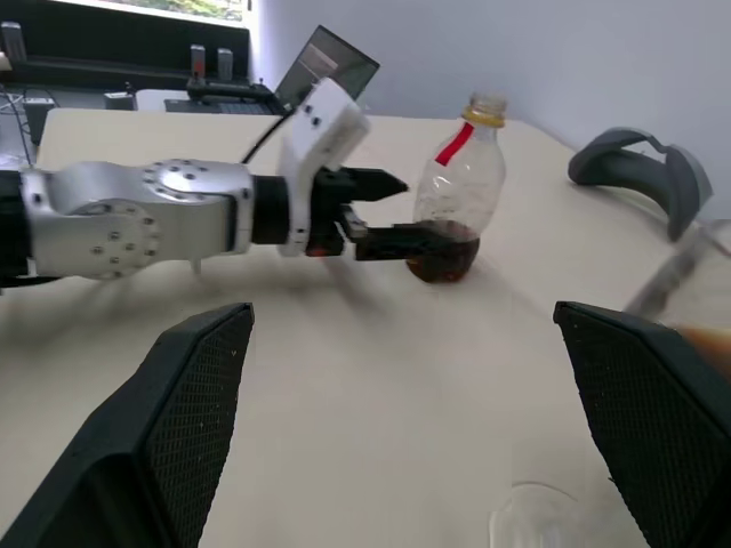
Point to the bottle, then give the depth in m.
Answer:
[458,193], 0.357 m

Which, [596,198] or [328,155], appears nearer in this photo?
[328,155]

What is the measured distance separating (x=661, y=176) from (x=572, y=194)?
5.05 inches

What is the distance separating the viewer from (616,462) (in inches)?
3.17

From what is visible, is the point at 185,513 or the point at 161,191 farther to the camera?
the point at 161,191

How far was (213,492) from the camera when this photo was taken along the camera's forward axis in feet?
0.26

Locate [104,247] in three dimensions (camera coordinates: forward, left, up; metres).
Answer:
(0.260, 0.148, 0.015)

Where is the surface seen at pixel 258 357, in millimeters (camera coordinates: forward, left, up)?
(305, 68, -57)

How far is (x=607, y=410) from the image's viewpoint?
0.272 feet

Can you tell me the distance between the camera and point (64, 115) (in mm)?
553

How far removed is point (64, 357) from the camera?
0.28 m

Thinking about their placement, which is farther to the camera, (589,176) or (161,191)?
(589,176)

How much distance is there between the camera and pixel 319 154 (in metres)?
0.29

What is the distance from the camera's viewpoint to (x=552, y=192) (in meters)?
0.66

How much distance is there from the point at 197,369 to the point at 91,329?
27.3cm

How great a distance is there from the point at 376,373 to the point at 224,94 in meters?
1.02

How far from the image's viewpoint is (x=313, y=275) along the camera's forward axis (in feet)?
1.27

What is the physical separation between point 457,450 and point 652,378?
22.9cm
